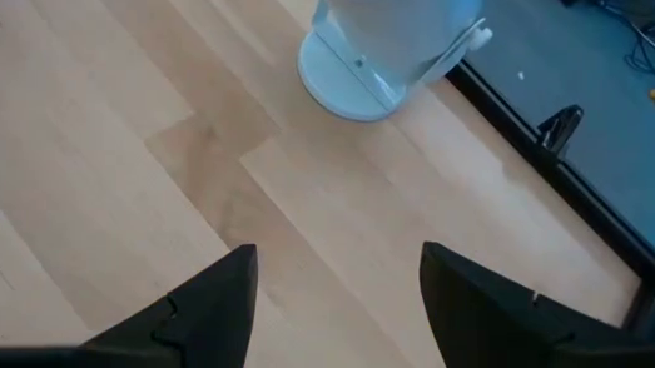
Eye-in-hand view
<question>depth of the white roll @ (388, 26)
A. 25.5 centimetres B. 47.9 centimetres C. 168.9 centimetres D. 90.0 centimetres</question>
<answer>A.</answer>
<question>Depth comparison between the spot at (416, 34) and the spot at (566, 23): which is farther?
A. the spot at (566, 23) B. the spot at (416, 34)</question>
<answer>A.</answer>
<question>How far is the spot at (318, 327) from me, looking through this camera?
A. 26.9 centimetres B. 15.5 centimetres</question>
<answer>A.</answer>
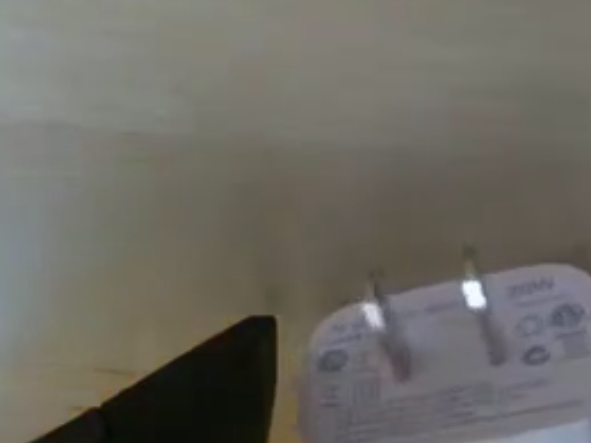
<question>depth of the spot at (74, 204)
A. 4.8 centimetres B. 10.5 centimetres</question>
<answer>B.</answer>
<question>How far is the white charger plug @ (478, 421) from me, looking through this camera?
A. 4.4 centimetres B. 17.5 centimetres C. 2.2 centimetres D. 8.8 centimetres</question>
<answer>D.</answer>
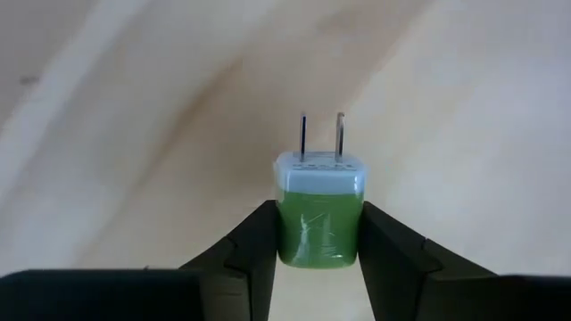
<question>depth of the spot at (358, 66)
A. 8.1 centimetres B. 12.6 centimetres</question>
<answer>B.</answer>
<question>How far is the spot at (425, 221) from me, looking through this camera?
A. 16.0 centimetres B. 8.3 centimetres</question>
<answer>A.</answer>
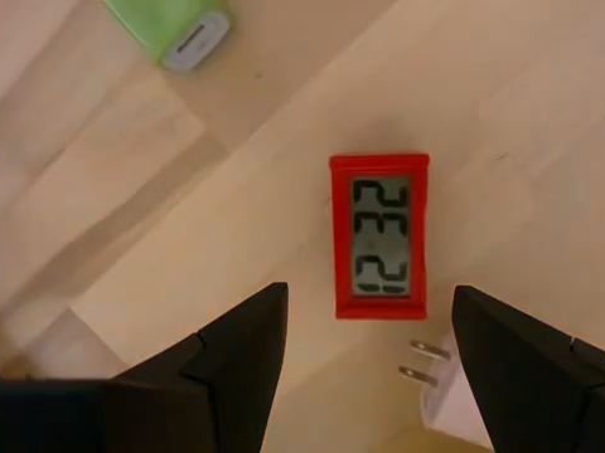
<question>depth of the small red clock @ (380, 235)
A. 15.0 centimetres B. 9.8 centimetres</question>
<answer>A.</answer>
<question>How far is the spot at (280, 237) from me, looking through this camera?
A. 79.1 centimetres B. 36.6 centimetres C. 16.9 centimetres D. 171.0 centimetres</question>
<answer>C.</answer>
